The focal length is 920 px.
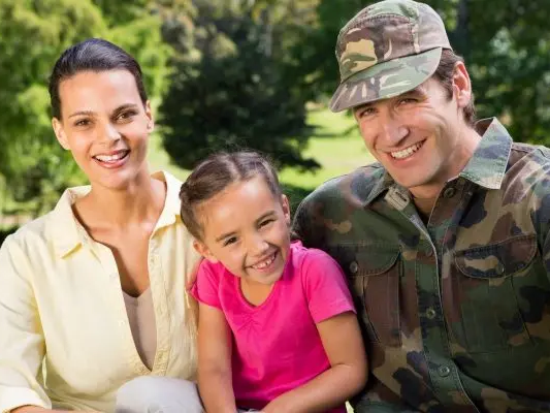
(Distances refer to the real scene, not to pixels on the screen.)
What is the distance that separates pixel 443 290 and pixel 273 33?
1261 inches

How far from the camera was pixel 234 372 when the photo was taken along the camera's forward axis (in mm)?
2887

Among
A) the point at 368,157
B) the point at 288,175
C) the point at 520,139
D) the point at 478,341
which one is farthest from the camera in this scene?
the point at 368,157

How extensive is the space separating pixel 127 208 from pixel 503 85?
14172mm

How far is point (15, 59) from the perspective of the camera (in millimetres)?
14888

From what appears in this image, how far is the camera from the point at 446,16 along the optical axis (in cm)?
1777

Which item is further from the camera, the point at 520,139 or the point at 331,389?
the point at 520,139

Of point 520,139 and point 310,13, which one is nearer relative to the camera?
point 520,139

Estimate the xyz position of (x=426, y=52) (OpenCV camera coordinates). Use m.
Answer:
(0.42, -0.43, 2.56)

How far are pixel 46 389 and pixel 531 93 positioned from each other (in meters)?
14.5

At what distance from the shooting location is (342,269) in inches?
114

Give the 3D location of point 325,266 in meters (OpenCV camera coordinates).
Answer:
(0.15, 0.18, 2.78)

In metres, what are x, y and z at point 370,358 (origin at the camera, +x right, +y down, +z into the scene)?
(0.29, 0.47, 2.82)

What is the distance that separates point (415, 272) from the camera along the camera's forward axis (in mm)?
2678

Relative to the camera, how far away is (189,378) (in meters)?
3.03

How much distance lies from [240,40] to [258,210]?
19.6 metres

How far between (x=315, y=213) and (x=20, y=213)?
15.7 meters

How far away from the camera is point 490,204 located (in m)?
2.55

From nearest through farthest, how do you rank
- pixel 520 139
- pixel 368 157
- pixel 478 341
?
pixel 478 341 < pixel 520 139 < pixel 368 157

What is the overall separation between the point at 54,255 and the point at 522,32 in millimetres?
15185

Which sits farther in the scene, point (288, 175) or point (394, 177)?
point (288, 175)

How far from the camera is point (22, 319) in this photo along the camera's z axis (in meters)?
2.95

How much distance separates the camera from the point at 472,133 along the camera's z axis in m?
2.68
